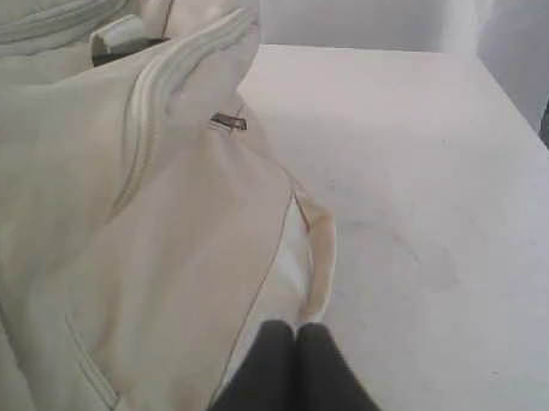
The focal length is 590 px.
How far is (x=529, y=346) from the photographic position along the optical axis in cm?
33.2

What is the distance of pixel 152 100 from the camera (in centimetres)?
20.3

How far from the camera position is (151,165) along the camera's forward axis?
0.644 feet

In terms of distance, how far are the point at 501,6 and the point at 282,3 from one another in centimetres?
28.0

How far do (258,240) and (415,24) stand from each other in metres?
0.563

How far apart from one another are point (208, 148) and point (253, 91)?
0.878 ft

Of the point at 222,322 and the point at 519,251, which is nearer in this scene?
the point at 222,322

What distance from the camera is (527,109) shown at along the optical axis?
2.651 ft

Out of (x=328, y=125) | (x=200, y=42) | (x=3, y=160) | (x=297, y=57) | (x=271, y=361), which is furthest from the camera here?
(x=297, y=57)

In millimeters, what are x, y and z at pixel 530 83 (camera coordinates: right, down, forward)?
(343, -164, 791)

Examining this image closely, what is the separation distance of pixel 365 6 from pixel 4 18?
0.587m

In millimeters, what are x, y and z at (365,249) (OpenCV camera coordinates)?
(62, 30, 401)

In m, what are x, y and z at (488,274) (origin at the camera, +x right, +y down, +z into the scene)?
(0.140, 0.045, 0.384)

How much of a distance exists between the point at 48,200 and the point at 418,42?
0.714 meters

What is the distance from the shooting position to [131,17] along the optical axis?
0.288 meters

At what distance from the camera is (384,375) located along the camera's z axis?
0.311 meters

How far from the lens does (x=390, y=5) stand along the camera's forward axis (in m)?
0.780

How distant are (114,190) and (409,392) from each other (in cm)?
19.2

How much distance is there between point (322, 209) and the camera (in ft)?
1.253

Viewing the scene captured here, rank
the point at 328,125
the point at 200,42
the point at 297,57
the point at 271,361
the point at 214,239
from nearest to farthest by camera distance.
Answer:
the point at 271,361 → the point at 200,42 → the point at 214,239 → the point at 328,125 → the point at 297,57

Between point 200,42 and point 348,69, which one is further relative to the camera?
point 348,69

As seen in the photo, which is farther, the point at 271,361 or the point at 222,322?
the point at 222,322

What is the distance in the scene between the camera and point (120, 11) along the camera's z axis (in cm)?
35.3
